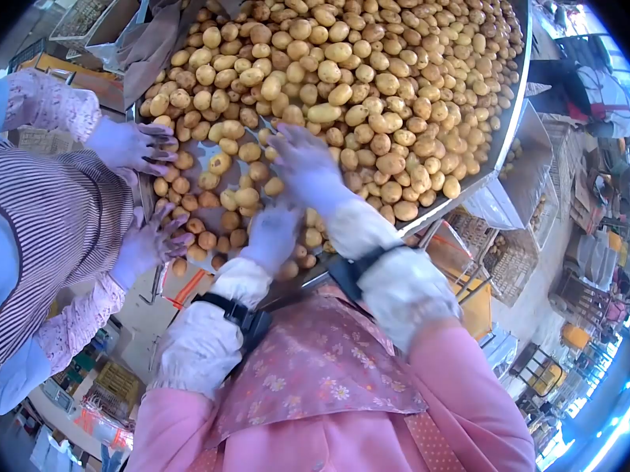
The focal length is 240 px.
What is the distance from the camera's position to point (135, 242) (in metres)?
0.361

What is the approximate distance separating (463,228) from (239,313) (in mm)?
1124

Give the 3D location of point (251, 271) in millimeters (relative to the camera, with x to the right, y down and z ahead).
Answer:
(-99, 54, 365)

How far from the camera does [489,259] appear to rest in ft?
3.986

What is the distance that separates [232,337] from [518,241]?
1468 millimetres

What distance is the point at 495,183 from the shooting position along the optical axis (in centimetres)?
52.1

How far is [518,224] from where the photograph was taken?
0.580 metres

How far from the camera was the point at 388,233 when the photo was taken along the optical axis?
329 millimetres

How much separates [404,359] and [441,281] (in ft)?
0.378

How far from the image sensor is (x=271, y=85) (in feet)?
1.196

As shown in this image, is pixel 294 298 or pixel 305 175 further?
pixel 294 298

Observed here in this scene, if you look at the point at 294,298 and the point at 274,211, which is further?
the point at 294,298

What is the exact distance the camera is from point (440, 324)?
247 millimetres

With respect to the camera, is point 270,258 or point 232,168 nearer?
point 270,258

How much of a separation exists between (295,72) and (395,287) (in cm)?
40.4

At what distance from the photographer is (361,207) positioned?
1.111 ft

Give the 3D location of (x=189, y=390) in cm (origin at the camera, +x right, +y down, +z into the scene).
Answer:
(-14.1, 17.2, 20.3)

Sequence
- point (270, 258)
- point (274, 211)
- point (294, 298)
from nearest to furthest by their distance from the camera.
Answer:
point (270, 258) < point (274, 211) < point (294, 298)

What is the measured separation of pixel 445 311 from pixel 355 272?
13.5 centimetres

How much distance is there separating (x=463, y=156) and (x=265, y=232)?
501mm

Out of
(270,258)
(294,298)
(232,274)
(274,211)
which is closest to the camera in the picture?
(232,274)

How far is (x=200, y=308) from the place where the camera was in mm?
291

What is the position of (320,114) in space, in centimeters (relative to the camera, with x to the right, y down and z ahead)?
(1.1, -22.5, 40.7)
